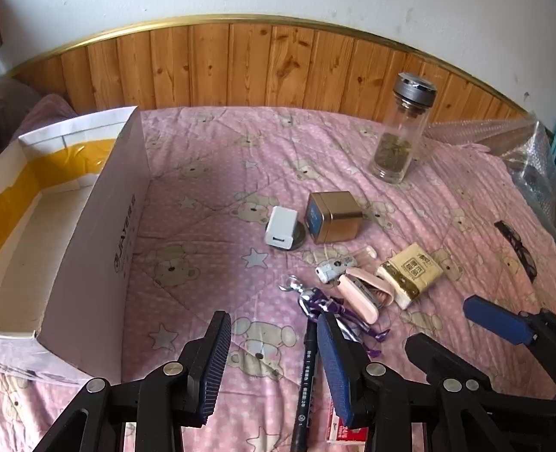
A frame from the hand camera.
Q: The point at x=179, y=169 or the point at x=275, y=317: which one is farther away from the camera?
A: point at x=179, y=169
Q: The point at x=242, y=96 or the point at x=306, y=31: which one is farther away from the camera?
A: point at x=242, y=96
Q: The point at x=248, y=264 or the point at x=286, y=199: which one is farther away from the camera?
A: point at x=286, y=199
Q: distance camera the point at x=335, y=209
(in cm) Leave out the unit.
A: 29.1
